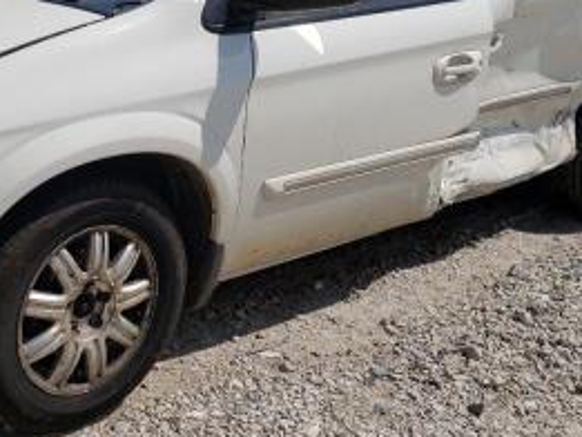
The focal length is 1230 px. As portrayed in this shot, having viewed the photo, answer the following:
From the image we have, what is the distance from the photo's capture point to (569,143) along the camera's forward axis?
17.3 ft

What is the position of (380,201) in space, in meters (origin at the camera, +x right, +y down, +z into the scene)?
(0.30, -0.06, 4.23)

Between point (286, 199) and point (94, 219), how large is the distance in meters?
0.79

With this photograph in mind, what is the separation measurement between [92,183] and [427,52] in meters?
1.36

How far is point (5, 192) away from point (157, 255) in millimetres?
617

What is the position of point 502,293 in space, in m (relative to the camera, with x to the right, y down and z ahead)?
(0.81, 0.28, 4.93)

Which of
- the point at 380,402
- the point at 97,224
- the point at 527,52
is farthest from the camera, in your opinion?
the point at 527,52

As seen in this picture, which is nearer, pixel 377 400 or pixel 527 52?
pixel 377 400

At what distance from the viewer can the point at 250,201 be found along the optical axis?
3.72 m

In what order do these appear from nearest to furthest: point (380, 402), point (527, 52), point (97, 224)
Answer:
point (97, 224)
point (380, 402)
point (527, 52)

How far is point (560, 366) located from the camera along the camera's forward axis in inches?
174

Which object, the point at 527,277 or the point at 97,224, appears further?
the point at 527,277

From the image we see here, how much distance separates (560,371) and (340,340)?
745mm

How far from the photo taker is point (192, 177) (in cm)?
354

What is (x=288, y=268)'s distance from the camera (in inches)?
190

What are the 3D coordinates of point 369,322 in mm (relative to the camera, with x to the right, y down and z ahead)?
(272, 367, 4514)

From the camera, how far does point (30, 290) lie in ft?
10.4

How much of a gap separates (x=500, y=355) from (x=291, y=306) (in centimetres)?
74

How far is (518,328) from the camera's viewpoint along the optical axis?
464 cm

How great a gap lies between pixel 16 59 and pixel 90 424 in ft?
3.71

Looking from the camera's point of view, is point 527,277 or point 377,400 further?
point 527,277

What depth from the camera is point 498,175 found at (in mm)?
4767

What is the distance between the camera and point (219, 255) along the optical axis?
374 cm
